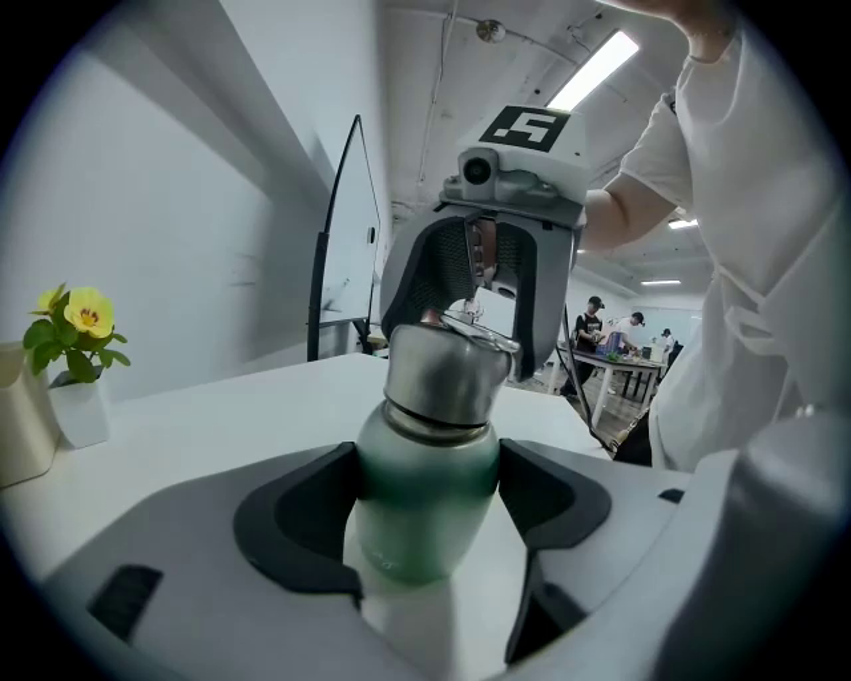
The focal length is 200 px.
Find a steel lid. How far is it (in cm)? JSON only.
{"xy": [446, 373], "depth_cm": 7.9}
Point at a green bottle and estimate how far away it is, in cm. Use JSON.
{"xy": [423, 500], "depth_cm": 7.7}
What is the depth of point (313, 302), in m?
0.633
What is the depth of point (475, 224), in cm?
13.4
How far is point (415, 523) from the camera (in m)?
0.079
